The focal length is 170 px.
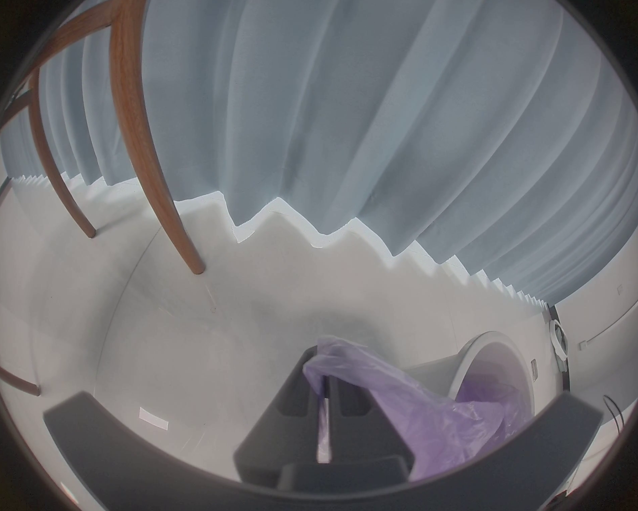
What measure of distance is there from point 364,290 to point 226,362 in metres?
0.328

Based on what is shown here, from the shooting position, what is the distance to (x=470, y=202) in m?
0.330

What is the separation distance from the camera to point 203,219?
36.2 cm

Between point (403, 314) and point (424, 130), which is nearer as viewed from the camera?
point (424, 130)

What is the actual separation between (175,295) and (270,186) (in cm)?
29.9

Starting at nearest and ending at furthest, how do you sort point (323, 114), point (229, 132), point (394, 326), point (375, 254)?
1. point (229, 132)
2. point (323, 114)
3. point (394, 326)
4. point (375, 254)

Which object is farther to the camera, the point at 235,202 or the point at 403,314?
the point at 403,314

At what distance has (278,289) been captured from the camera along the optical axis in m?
0.337

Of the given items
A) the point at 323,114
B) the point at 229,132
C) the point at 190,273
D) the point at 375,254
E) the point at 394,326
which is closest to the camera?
the point at 229,132

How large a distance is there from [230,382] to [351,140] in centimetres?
44.2

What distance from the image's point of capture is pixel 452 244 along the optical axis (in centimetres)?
41.8

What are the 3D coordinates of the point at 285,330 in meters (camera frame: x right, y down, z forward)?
(-0.061, 0.137, 0.298)

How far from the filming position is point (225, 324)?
26.9 cm

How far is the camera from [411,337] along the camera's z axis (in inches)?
14.98

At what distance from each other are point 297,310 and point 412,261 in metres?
0.401

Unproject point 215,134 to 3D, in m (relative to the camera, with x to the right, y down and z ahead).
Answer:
(-0.206, -0.241, 0.272)

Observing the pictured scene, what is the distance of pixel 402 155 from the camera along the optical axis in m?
0.313

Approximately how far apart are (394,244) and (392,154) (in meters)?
0.223

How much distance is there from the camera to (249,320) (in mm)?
286

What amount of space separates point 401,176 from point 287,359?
43.2cm

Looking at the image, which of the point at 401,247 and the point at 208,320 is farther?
the point at 401,247

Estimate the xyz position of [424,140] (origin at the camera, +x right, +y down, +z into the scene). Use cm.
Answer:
(20.6, -22.6, 26.9)

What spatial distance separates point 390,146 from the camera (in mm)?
295
